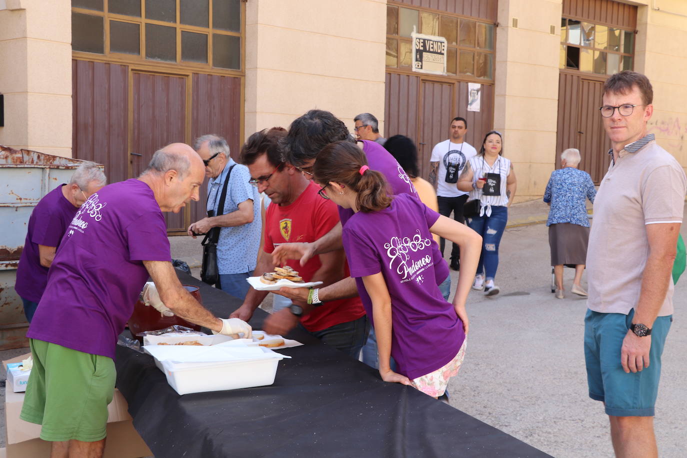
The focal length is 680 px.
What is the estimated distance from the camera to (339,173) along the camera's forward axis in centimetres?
249

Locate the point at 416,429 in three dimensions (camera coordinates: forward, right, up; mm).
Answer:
(2115, 226, -625)

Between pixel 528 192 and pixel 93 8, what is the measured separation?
8932mm

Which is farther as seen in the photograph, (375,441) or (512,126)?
(512,126)

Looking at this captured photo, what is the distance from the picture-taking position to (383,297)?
2.49 m

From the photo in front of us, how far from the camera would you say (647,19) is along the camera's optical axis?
15320 millimetres

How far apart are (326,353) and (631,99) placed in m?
1.66

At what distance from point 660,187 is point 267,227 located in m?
1.82

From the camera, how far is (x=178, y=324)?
3.18 meters

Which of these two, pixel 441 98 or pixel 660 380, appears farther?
pixel 441 98

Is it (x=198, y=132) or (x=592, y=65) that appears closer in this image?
(x=198, y=132)

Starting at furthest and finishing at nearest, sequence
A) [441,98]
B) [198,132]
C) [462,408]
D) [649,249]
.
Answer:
[441,98], [198,132], [462,408], [649,249]

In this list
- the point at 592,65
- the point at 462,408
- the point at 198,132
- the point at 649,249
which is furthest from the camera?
the point at 592,65

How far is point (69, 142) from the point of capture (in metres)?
8.18

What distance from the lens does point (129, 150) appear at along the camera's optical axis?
8.87 meters

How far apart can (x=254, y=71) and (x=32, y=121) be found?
310 centimetres

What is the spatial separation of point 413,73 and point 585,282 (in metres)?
5.18

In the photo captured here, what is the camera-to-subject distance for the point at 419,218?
2627 millimetres

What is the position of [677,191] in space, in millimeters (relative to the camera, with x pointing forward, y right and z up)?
(2678, 1317, 149)

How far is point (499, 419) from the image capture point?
13.7 ft

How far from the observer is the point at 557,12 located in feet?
44.8

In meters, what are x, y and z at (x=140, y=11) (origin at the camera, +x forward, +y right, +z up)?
(8.79, -2.62, 2.81)

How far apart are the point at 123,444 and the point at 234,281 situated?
6.57 ft
